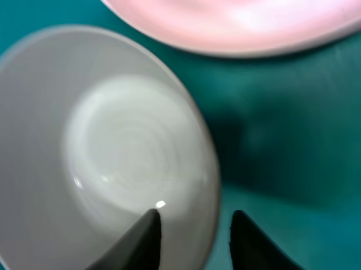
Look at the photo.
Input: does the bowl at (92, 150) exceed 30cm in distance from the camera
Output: No.
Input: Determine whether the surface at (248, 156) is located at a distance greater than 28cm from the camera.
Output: No.
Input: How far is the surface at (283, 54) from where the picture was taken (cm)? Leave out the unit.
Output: 11
